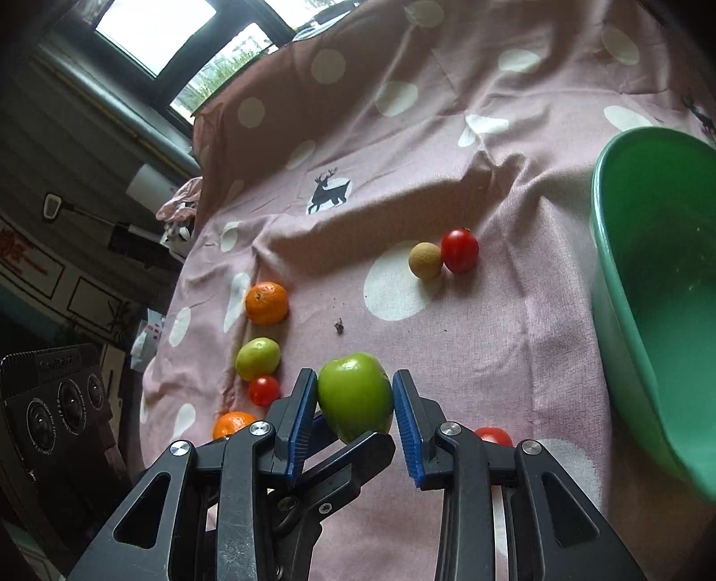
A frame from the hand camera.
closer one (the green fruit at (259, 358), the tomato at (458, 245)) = tomato
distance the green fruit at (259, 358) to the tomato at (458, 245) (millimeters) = 179
